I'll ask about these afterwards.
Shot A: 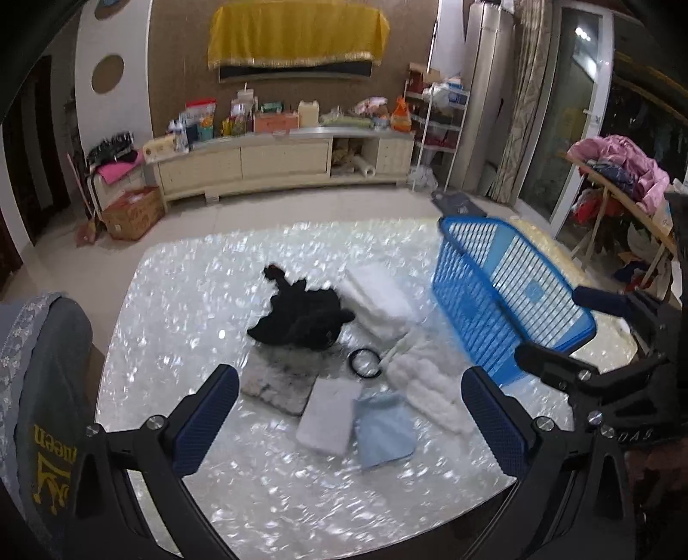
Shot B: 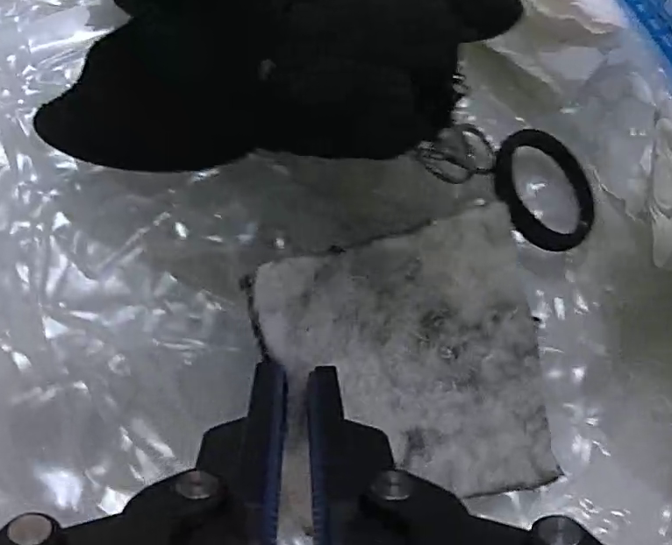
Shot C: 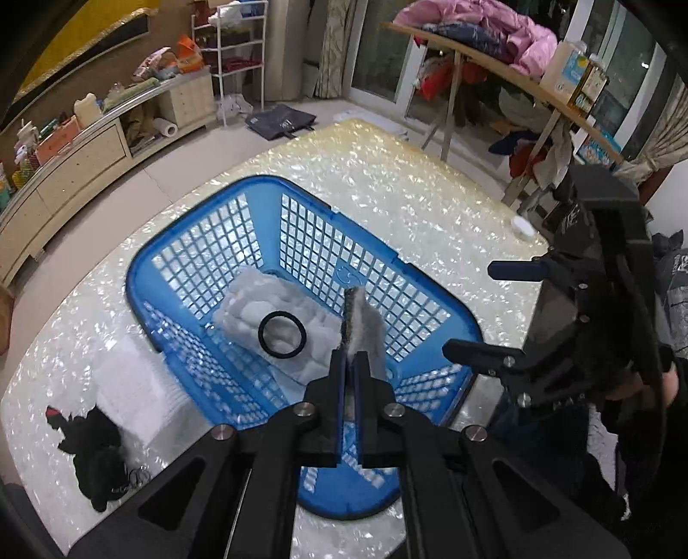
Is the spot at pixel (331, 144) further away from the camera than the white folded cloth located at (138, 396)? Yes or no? yes
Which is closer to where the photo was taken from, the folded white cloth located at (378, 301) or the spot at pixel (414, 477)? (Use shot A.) The spot at pixel (414, 477) is nearer.
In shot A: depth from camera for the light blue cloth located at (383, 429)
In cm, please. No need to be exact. Approximately 28cm.
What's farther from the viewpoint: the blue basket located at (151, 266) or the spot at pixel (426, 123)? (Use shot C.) the spot at pixel (426, 123)
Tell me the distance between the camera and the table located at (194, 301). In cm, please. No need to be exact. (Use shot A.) It's 39cm away.
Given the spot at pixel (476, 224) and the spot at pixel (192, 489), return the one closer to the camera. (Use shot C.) The spot at pixel (192, 489), by the look of it.
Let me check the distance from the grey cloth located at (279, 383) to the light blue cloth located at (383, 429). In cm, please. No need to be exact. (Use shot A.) The distance is about 14cm.
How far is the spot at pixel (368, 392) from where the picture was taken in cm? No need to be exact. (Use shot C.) I'd say 9cm.
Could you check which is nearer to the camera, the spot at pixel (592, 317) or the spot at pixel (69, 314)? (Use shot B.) That would be the spot at pixel (69, 314).
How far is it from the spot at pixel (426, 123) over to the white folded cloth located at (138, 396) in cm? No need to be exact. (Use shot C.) About 211cm, straight-line.
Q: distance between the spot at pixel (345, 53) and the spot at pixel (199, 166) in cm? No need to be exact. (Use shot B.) About 5cm apart.
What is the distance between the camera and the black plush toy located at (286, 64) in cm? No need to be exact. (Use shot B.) The depth is 12cm.
